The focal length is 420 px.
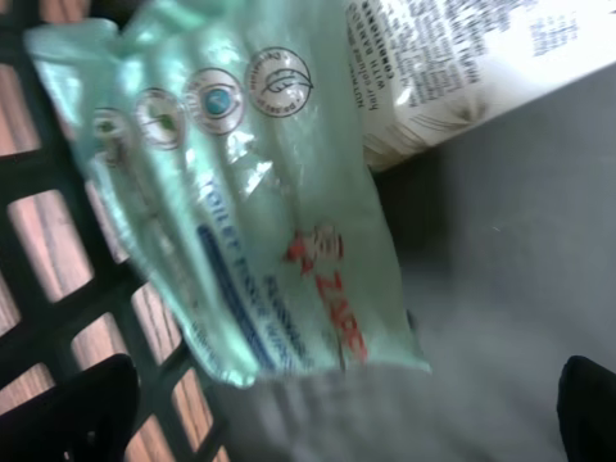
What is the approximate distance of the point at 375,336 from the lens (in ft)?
0.379

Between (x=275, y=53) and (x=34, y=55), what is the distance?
0.060m

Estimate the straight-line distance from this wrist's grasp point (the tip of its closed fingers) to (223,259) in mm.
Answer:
42

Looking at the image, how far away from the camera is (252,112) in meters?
0.094

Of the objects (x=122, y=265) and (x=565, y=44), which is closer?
(x=565, y=44)

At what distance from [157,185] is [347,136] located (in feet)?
0.160

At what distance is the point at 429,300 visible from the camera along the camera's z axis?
0.493 feet

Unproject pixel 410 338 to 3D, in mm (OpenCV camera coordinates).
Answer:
(31, 33, 126)

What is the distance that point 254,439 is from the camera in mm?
174

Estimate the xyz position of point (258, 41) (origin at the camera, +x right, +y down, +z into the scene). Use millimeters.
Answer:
(-10, -41, 90)

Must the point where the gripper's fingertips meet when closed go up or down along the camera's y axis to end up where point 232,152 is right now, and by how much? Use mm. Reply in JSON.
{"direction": "up", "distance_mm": 52}

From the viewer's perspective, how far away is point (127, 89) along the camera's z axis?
0.101m

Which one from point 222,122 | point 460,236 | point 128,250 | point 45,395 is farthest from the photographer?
point 460,236

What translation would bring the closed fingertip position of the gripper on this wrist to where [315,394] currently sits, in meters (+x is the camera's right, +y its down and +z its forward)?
(-0.004, 0.033, 0.076)

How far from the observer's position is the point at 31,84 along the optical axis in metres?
0.105

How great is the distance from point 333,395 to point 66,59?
5.67 inches

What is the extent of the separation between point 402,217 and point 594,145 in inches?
2.56

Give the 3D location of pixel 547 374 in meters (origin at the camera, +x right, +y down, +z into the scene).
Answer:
(0.092, 0.055, 0.151)

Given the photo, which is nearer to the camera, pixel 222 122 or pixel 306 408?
pixel 222 122

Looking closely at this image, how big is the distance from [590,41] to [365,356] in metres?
0.098

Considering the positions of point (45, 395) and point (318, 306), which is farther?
point (318, 306)

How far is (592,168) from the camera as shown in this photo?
0.126 meters

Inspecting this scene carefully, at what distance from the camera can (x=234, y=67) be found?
0.304 ft

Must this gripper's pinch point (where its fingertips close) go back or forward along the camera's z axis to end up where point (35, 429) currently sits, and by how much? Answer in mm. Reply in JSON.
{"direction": "back", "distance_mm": 28}

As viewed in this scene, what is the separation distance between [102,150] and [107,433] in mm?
65

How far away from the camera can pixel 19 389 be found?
9.5 centimetres

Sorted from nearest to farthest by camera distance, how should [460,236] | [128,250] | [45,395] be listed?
[45,395], [128,250], [460,236]
